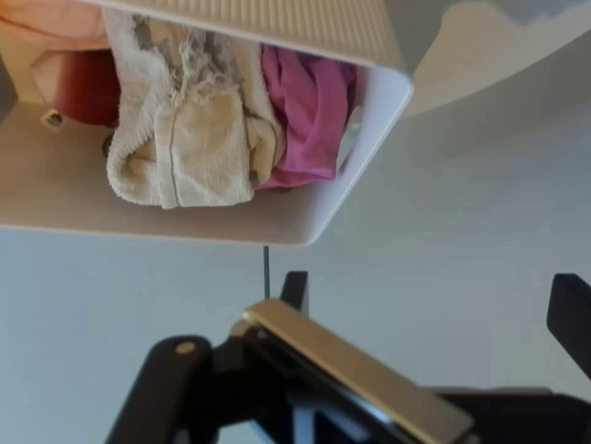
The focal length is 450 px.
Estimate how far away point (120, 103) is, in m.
0.414
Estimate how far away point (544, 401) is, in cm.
9.3
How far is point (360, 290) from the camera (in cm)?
92.1
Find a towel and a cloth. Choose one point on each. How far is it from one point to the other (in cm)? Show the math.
Towel: at (199, 131), depth ≈ 38.9 cm
Cloth: at (309, 81), depth ≈ 40.2 cm
Difference across the image ≈ 10.5 cm
Depth difference = 40.2 - 38.9 = 1.3 cm
Total distance = sqrt(difference across the image^2 + depth difference^2) = sqrt(10.5^2 + 1.3^2) = 10.6 cm
